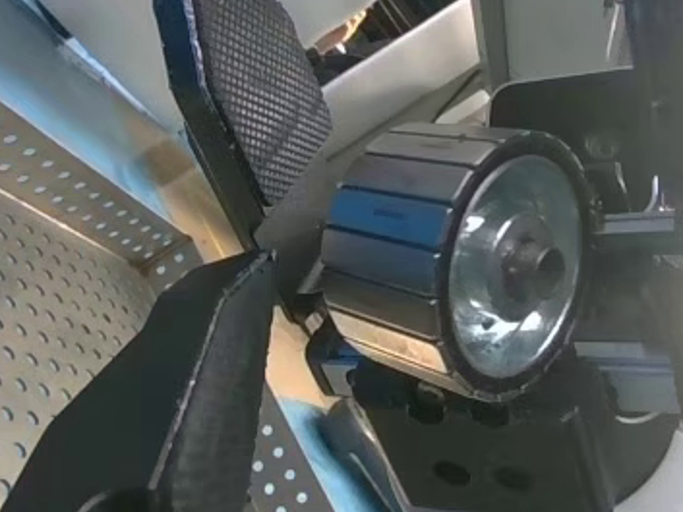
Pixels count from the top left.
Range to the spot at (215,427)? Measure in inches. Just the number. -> 3.1
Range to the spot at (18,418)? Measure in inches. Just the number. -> 11.7
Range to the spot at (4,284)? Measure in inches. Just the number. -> 13.5
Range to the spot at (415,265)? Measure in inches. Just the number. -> 3.8
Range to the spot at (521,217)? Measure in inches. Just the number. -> 4.0
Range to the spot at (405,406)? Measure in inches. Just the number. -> 4.9
